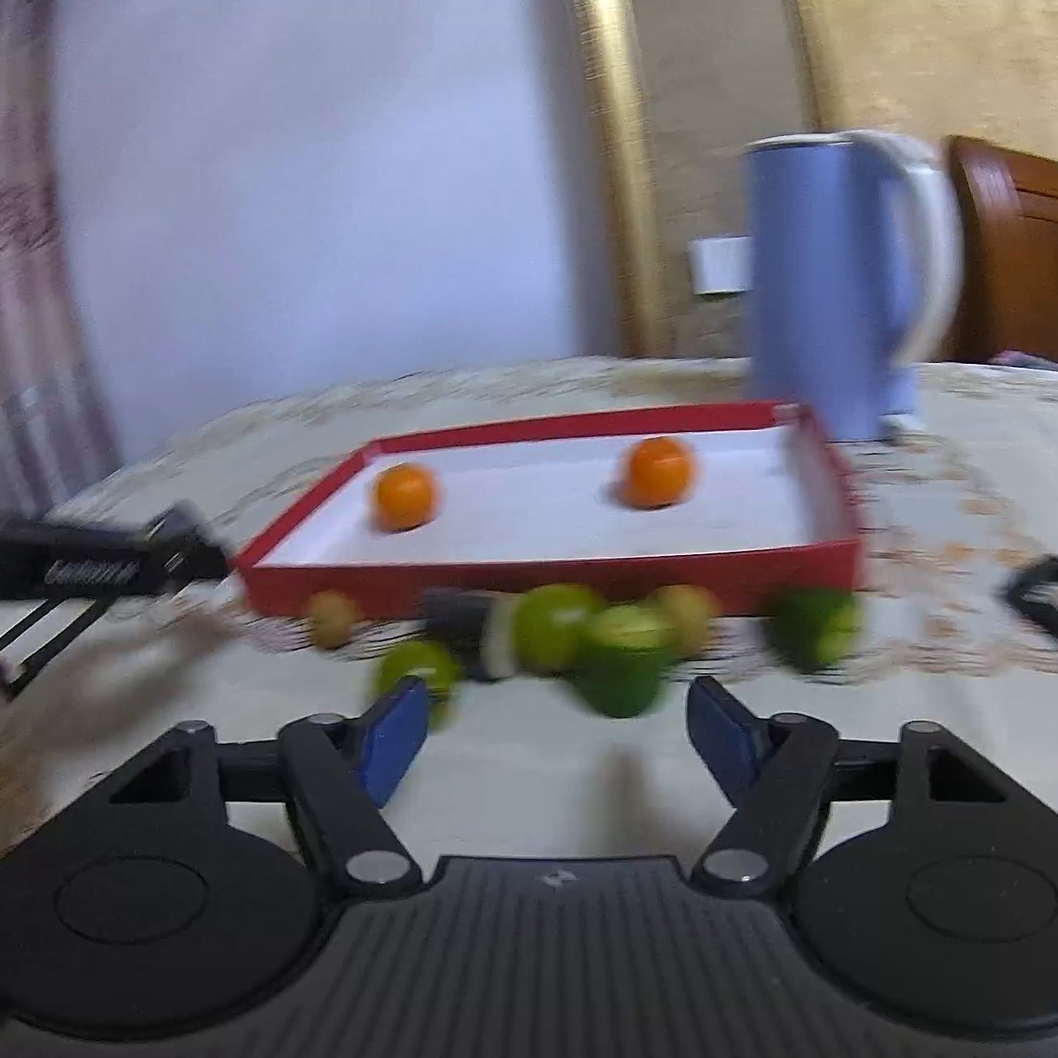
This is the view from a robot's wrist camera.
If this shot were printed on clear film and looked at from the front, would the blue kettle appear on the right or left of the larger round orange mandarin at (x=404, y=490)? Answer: Right.
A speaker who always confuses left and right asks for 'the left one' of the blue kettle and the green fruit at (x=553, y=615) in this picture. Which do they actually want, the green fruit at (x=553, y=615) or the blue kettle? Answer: The blue kettle.
